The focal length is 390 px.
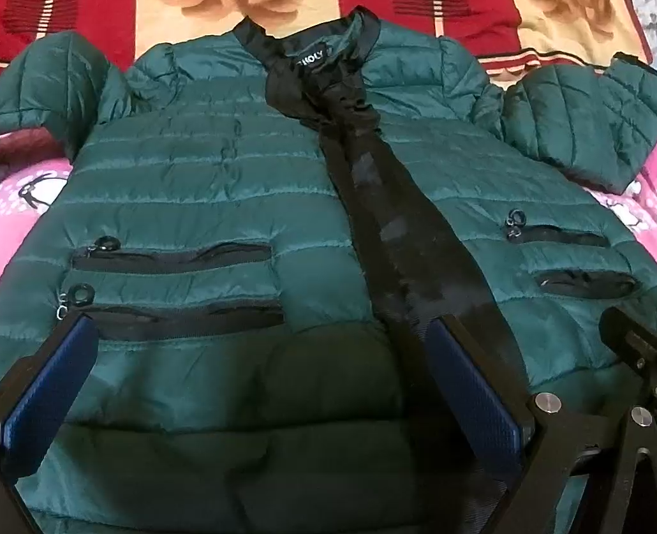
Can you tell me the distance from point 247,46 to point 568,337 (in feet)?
1.409

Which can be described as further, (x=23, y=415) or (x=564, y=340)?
(x=564, y=340)

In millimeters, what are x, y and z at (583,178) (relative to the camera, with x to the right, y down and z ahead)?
(282, -82, 356)

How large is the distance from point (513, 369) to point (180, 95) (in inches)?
15.71

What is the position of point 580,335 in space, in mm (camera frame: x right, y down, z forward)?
(141, 42, 185)

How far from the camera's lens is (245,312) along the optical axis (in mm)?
173

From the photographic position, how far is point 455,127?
39.4 centimetres

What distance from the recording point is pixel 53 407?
74 millimetres

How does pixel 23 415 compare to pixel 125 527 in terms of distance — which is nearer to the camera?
pixel 23 415

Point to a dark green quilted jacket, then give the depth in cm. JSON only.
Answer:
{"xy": [215, 191], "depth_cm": 23.4}

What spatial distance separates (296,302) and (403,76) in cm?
36.3

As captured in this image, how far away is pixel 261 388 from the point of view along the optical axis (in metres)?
0.145

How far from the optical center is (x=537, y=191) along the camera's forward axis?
0.285m

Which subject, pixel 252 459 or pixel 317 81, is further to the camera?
pixel 317 81

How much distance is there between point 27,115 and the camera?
0.721 feet

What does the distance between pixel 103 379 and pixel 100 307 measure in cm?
4.1

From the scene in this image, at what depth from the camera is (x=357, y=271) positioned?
0.620ft

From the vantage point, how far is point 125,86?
314 mm
